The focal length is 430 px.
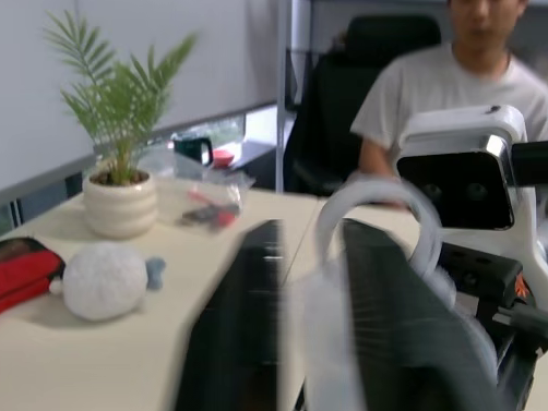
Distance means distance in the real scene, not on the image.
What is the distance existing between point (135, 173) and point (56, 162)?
33.7cm

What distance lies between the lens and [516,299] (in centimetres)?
16.5

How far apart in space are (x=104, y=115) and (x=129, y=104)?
32mm

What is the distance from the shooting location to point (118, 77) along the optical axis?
1.654 ft

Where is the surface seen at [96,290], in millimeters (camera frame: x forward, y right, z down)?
(387, -160, 77)

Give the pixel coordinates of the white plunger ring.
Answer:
(374, 222)

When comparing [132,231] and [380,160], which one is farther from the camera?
[380,160]

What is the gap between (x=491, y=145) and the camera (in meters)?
0.152

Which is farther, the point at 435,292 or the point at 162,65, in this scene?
the point at 162,65

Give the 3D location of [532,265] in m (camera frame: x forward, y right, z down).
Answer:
(0.175, 0.105, 0.024)

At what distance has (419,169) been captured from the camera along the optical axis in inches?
6.77

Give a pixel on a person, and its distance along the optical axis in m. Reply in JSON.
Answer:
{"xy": [455, 80], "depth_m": 1.093}

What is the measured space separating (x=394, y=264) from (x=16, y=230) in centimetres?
58.0

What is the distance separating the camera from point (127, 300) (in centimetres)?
39.9

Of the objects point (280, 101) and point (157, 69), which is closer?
point (157, 69)

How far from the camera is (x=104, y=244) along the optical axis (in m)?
0.413

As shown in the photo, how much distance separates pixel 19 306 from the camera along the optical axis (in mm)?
416

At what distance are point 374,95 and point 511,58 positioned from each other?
0.348m

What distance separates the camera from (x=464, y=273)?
0.171 metres
